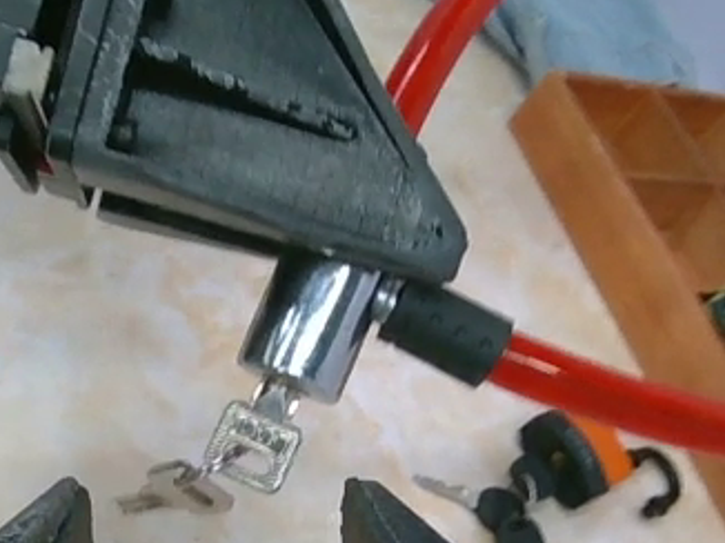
(1) To push the small key at [519, 539] toward the polished chrome cylinder at [305, 339], which side of the small key at [519, 539] does my hand go on, right or left, from the camera's view?
Solution: right
(2) If the polished chrome cylinder at [305, 339] were turned to face the small key at [519, 539], would it be facing to the right or left in the photo?
Solution: right
(3) If a lamp at the camera lit two equally pale objects, which would get more light, the small key at [519, 539] or the polished chrome cylinder at [305, 339]?
Solution: the polished chrome cylinder
(4) If two balls were rolled at equal speed straight from the camera, one to the small key at [519, 539] and one to the polished chrome cylinder at [305, 339], which object would be hit first, the small key at [519, 539] or the polished chrome cylinder at [305, 339]?
Solution: the polished chrome cylinder
